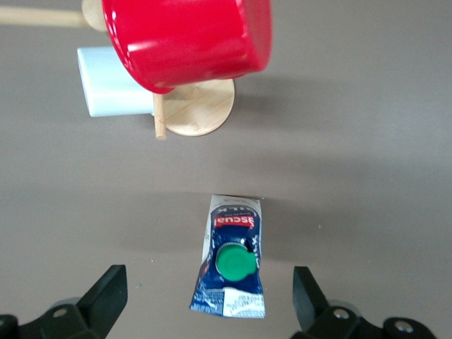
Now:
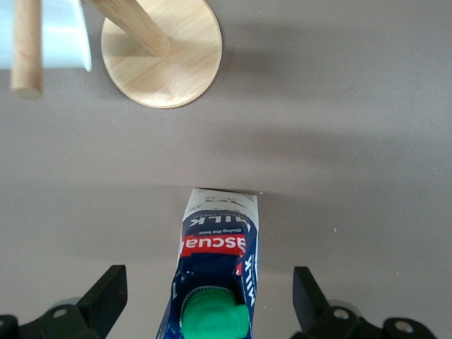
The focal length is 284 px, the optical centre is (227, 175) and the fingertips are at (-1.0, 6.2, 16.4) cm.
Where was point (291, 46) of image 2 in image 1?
[284, 92]
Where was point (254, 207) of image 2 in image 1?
[259, 207]
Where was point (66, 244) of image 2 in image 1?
[114, 238]
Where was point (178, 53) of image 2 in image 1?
[204, 97]
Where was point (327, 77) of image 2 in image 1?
[310, 114]
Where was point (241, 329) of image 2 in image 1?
[252, 267]
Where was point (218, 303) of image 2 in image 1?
[238, 251]
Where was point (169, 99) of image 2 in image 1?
[196, 129]
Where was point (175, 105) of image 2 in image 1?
[200, 133]
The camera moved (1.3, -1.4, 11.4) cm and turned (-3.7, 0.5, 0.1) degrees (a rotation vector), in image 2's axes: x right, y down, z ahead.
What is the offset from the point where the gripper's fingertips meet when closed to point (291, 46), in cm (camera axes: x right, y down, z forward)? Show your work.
In image 1: (284, 92)
Lens distortion: small
Without the rotation = (284, 92) rotated by (3.7, -0.5, -0.1) degrees = (282, 72)
Disparity in y = 72 - 46 = 26 px
Pixels from centre = 72 - 175 = -103 px
Depth = (focal length × move down - pixels from centre × move ahead) / disparity = (284 × (-1.4) - (-103) × 11.4) / 26 = (-397.6 - (-1174.2)) / 26 = 776.6 / 26 = 29.9 cm
Right of the camera = (x - centre x) × depth / focal length = (291 - 227) × 29.9 / 284 = 6.7 cm
Down from the camera = (y - centre y) × depth / focal length = (46 - 175) × 29.9 / 284 = -13.6 cm
From the fingertips = (right, down, depth) - fingertips = (6.7, -13.6, 29.9) - (-1.0, 6.2, 16.4) = (7.7, -19.8, 13.5) cm
If I closed now, would that point be between the fingertips? no
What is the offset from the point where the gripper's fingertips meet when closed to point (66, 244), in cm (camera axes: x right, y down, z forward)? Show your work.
In image 1: (114, 238)
Lens distortion: small
Without the rotation = (114, 238) rotated by (3.7, -0.5, -0.1) degrees = (113, 219)
Disparity in x = 113 - 66 = 47 px
Pixels from centre = 113 - 227 = -114 px
Depth = (focal length × move right - pixels from centre × move ahead) / disparity = (284 × 1.3 - (-114) × 11.4) / 47 = (369.2 - (-1299.6)) / 47 = 1668.8 / 47 = 35.5 cm
Right of the camera ≈ -20.3 cm
Down from the camera ≈ 8.6 cm
From the fingertips = (right, down, depth) - fingertips = (-20.3, 8.6, 35.5) - (-1.0, 6.2, 16.4) = (-19.3, 2.4, 19.1) cm
If I closed now, would that point be between the fingertips? no
